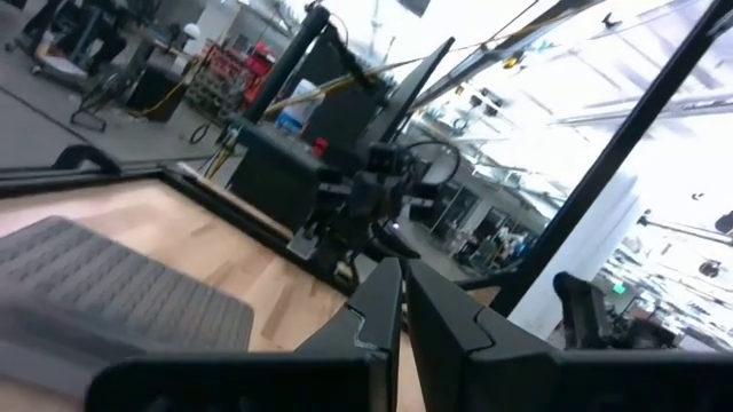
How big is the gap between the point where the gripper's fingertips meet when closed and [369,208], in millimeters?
434

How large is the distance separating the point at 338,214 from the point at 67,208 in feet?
1.082

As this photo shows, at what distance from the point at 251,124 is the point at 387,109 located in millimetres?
253

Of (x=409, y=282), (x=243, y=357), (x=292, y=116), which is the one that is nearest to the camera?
(x=243, y=357)

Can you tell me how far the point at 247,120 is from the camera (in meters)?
0.661

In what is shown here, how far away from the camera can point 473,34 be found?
2.542m

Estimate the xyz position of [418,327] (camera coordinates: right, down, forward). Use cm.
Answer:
(1.1, 2.7, 8.6)

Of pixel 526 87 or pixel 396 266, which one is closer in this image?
pixel 396 266

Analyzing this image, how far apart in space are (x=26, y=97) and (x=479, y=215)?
3375mm

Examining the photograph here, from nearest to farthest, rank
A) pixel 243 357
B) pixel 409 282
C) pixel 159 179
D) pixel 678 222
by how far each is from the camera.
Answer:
pixel 243 357, pixel 409 282, pixel 159 179, pixel 678 222

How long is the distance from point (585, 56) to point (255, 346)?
315.5cm

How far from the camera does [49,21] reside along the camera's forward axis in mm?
2487

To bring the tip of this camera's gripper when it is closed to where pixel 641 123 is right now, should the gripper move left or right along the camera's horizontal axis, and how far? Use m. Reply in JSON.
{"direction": "right", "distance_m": 0.381}

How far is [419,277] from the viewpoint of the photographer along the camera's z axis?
91 mm

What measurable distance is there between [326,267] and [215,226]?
171 millimetres

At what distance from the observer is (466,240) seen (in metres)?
3.547

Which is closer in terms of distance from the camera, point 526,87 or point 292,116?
point 292,116

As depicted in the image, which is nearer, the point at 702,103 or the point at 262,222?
the point at 262,222

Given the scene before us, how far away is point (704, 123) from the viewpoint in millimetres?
2377

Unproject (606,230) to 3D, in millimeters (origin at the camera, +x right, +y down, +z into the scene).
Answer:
(1802, 158, 2801)

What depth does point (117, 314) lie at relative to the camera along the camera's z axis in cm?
29.4

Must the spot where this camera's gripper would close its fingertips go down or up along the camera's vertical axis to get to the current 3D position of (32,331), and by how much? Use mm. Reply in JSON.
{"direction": "down", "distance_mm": 62}

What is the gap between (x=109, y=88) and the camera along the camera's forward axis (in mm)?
2615

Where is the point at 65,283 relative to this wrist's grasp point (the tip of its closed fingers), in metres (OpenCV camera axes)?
(-0.251, 0.039, 0.181)

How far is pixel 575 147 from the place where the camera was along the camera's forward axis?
10.496ft

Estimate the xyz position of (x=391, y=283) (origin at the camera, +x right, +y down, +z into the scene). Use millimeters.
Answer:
(5, 17, 86)

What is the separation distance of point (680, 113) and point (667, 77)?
101.11 inches
